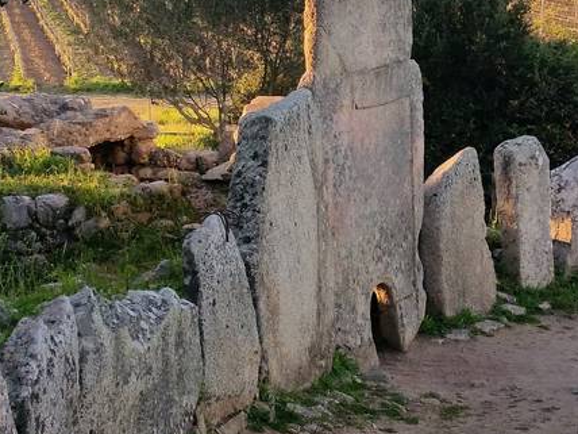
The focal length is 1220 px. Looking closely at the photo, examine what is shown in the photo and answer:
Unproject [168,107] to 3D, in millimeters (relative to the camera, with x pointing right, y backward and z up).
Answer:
(-2706, -27277, 2450)

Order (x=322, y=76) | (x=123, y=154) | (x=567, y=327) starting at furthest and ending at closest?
1. (x=123, y=154)
2. (x=567, y=327)
3. (x=322, y=76)

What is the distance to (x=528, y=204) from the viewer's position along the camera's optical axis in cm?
1189

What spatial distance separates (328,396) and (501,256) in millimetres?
4062

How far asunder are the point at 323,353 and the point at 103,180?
4.82m

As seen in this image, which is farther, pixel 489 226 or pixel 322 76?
pixel 489 226

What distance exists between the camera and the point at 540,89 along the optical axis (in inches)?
611

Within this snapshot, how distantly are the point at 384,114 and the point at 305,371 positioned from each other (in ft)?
8.07

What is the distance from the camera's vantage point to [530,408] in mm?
8810

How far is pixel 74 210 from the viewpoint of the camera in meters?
12.2

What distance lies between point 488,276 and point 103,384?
6.20 metres

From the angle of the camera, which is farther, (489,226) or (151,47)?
(151,47)

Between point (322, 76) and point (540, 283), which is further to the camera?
point (540, 283)

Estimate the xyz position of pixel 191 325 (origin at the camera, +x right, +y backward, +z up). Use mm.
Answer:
(-558, -6976, -615)

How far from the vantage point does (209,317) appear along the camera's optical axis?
24.0 ft

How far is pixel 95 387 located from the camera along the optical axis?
5.67 meters

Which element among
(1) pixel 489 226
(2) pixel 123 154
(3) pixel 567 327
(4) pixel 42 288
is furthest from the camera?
(2) pixel 123 154

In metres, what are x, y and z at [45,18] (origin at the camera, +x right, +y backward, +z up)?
(-9.29, -46.36, 7.57)

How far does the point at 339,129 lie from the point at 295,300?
1615mm

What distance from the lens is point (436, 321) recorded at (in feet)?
35.4

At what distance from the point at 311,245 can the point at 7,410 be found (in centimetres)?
465

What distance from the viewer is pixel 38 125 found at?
15.6 meters

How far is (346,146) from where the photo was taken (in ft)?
31.4
